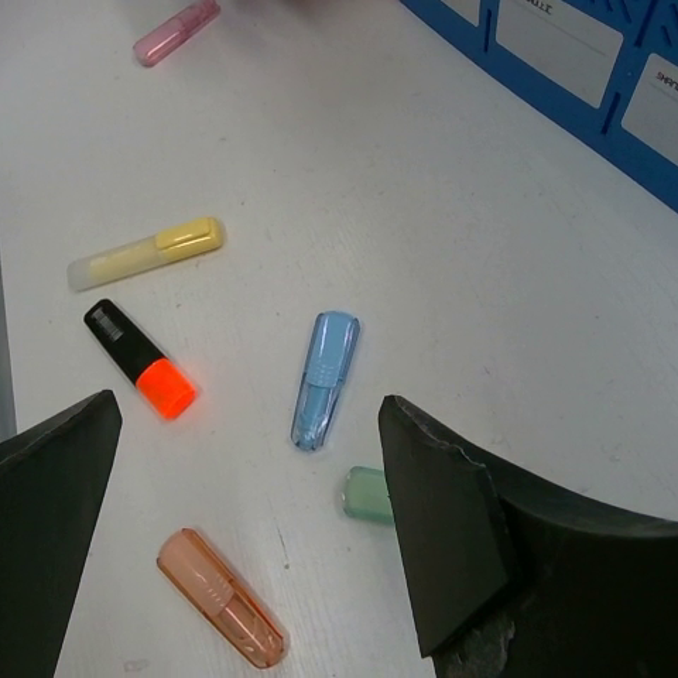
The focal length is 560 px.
<question>Would a person facing the camera need to reach to their right to get the orange highlighter @ (x=132, y=349)?
1. no 2. yes</question>
<answer>2</answer>
<question>Poking the blue highlighter @ (x=335, y=332) so it drifts away from the orange highlighter @ (x=132, y=349): left or right side, as the camera sees it?
1. right 2. left</question>
<answer>2</answer>
